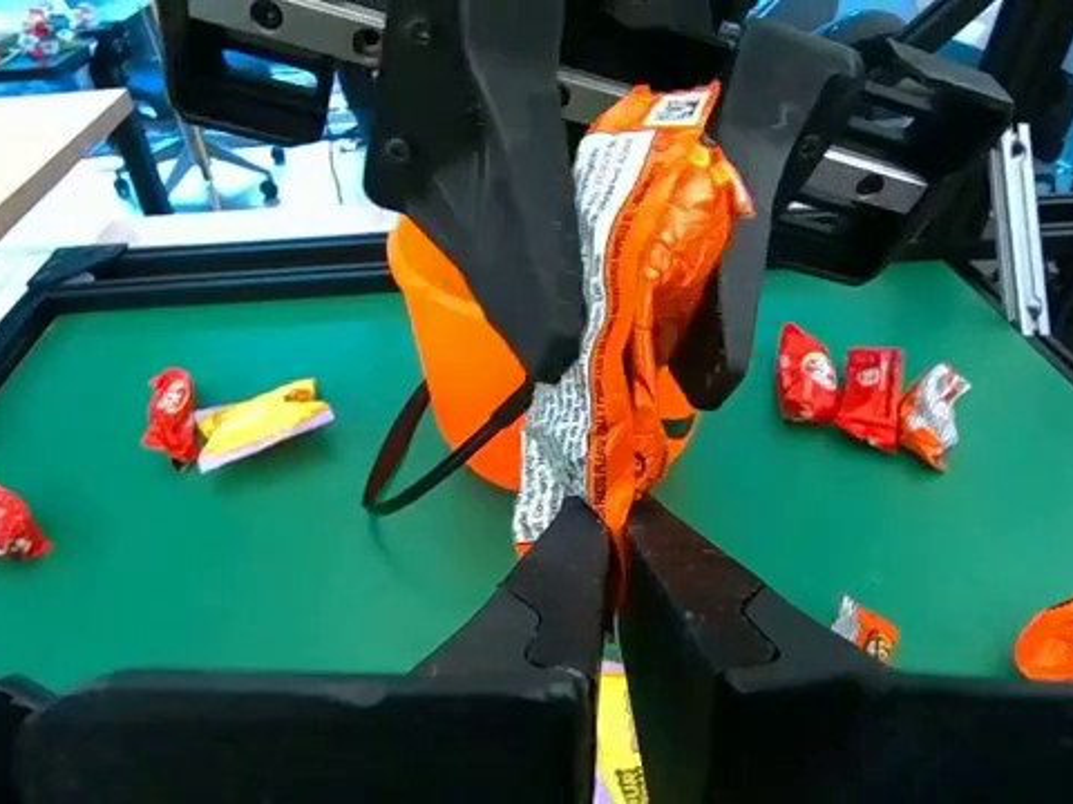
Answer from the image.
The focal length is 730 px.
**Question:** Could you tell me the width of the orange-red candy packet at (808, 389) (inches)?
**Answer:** 1.4

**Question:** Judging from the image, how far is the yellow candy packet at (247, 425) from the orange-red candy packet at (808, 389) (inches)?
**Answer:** 13.2

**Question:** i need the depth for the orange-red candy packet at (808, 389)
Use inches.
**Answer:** 17.2

